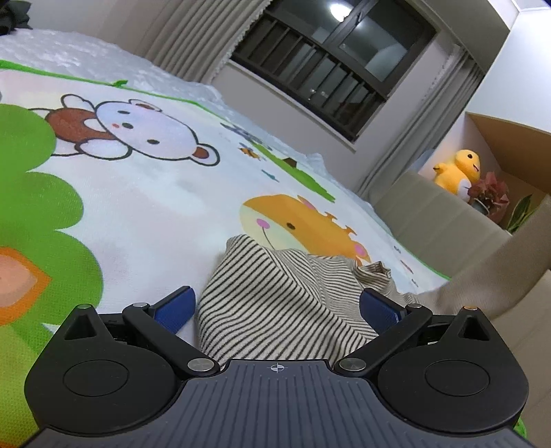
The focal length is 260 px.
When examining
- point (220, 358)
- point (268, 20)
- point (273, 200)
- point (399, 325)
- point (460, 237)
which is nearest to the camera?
point (399, 325)

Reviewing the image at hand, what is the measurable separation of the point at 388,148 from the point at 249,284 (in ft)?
7.34

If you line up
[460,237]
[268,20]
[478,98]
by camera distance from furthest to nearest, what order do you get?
1. [268,20]
2. [478,98]
3. [460,237]

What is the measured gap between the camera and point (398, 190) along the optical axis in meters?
1.29

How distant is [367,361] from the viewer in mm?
61

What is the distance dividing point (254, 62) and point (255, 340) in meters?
2.30

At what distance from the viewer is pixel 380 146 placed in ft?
6.74

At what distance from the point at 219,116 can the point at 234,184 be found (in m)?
0.47

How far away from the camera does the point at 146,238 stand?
0.16m

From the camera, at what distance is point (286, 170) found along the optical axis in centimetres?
61.3

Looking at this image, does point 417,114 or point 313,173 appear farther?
point 417,114

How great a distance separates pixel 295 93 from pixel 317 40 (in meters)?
0.55

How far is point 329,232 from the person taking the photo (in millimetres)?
396

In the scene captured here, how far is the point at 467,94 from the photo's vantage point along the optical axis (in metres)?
1.68

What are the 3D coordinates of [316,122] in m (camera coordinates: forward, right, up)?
(2.022, 0.337, 0.875)

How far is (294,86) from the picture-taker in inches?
78.44

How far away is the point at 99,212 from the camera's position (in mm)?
143

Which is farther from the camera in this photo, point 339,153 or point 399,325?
point 339,153

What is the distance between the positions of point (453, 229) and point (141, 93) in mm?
1065

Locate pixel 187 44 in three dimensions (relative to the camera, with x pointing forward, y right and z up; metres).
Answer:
(1.570, -0.699, 1.432)

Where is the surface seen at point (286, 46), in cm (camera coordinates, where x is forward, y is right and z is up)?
(183.0, 8.9, 155.7)

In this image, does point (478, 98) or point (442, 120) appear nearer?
point (478, 98)

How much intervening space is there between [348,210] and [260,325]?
0.58 metres
